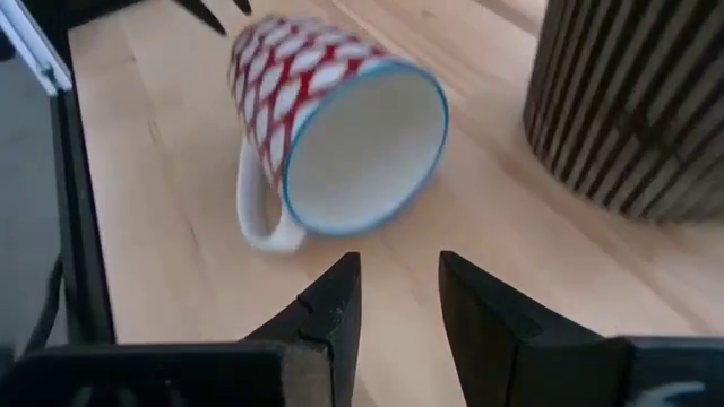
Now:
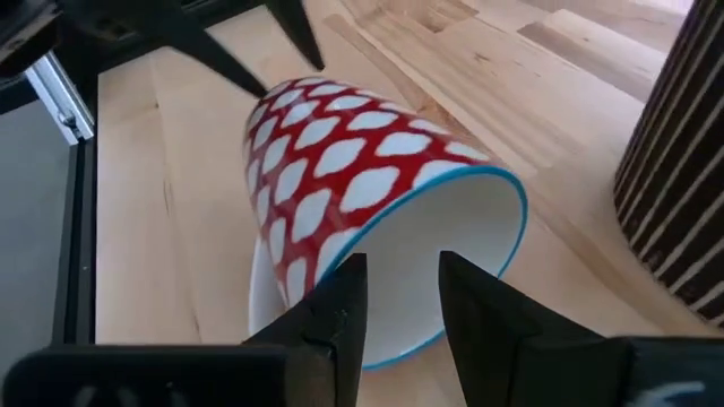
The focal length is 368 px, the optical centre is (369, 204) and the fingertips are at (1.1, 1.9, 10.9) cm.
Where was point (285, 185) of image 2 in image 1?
[267, 85]
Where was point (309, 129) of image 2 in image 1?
[284, 45]
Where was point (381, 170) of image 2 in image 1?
[335, 65]
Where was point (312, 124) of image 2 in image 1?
[286, 42]
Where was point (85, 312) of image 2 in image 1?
[90, 243]
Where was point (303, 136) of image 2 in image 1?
[279, 49]
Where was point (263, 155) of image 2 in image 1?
[247, 69]
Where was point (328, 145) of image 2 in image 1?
[298, 55]
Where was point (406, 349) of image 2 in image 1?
[361, 224]
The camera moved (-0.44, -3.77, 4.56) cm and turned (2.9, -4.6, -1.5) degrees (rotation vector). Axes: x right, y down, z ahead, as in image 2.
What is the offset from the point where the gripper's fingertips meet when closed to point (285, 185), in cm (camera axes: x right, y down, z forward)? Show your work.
In image 1: (267, 85)
Lens distortion: small
With the camera's turn undone = (267, 85) rotated by (-2.9, 4.6, 1.5) degrees = (302, 105)
Parallax in y = 105 − 185 = -80 px
Pixels from centre = 105 − 204 = -99 px
Depth = (focal length × move down − pixels from centre × move ahead) ÷ parallax = (368 × (-3.77) − (-99) × 4.56) ÷ (-80) = (-1387.36 − (-451.44)) ÷ (-80) = -935.92 ÷ (-80) = 11.7 cm
Right of the camera = (x − centre x) × depth ÷ focal length = (285 − 369) × 11.7 ÷ 368 = -2.7 cm
Down from the camera = (y − centre y) × depth ÷ focal length = (185 − 204) × 11.7 ÷ 368 = -0.6 cm
From the fingertips = (right, down, depth) − fingertips = (-2.7, -0.6, 11.7) − (1.1, 1.9, 10.9) = (-3.8, -2.5, 0.8) cm
Between the fingers? no
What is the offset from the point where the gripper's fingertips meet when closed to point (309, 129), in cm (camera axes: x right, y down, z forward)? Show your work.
In image 1: (284, 45)
Lens distortion: small
With the camera's turn undone = (284, 45) rotated by (-2.9, 4.6, 1.5) degrees = (320, 67)
Parallax in y = 67 − 129 = -62 px
Pixels from centre = 67 − 204 = -137 px
Depth = (focal length × move down − pixels from centre × move ahead) ÷ parallax = (368 × (-3.77) − (-137) × 4.56) ÷ (-62) = (-1387.36 − (-624.72)) ÷ (-62) = -762.64 ÷ (-62) = 12.3 cm
Right of the camera = (x − centre x) × depth ÷ focal length = (309 − 369) × 12.3 ÷ 368 = -2.0 cm
Down from the camera = (y − centre y) × depth ÷ focal length = (129 − 204) × 12.3 ÷ 368 = -2.5 cm
From the fingertips = (right, down, depth) − fingertips = (-2.0, -2.5, 12.3) − (1.1, 1.9, 10.9) = (-3.1, -4.4, 1.4) cm
Between the fingers? no
